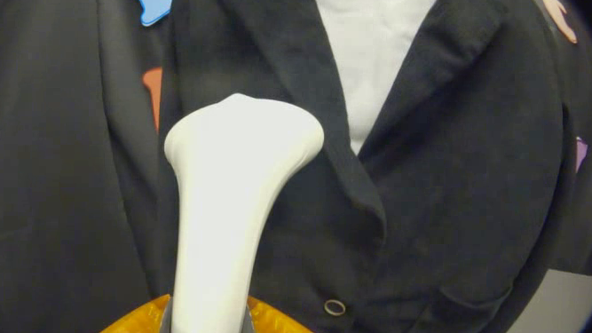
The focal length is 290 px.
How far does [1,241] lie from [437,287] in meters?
0.968

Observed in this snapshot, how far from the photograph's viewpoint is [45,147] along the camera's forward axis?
55.7 centimetres

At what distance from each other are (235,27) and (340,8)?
0.291ft

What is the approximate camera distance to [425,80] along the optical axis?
0.594 ft

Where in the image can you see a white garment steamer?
[224, 216]

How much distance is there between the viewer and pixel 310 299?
0.795 feet

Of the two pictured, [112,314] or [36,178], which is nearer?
[36,178]

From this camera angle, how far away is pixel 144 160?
2.479 feet

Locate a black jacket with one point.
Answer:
[460,154]

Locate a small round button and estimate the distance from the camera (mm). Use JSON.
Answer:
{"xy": [335, 307], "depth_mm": 232}

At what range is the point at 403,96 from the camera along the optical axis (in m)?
0.192

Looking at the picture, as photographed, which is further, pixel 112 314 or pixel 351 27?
pixel 112 314

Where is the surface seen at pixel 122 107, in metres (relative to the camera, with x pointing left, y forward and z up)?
(0.496, 0.717, 0.211)

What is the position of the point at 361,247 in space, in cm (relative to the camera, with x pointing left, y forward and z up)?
(-5.7, 22.3, -7.3)

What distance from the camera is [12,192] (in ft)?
1.561

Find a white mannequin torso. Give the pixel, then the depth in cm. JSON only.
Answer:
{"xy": [371, 29], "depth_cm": 19.3}

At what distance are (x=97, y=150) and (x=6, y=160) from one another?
0.301m

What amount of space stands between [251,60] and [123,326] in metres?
0.218

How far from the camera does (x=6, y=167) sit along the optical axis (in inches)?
17.74

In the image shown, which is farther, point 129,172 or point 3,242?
point 129,172

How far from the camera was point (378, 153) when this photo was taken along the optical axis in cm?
21.0
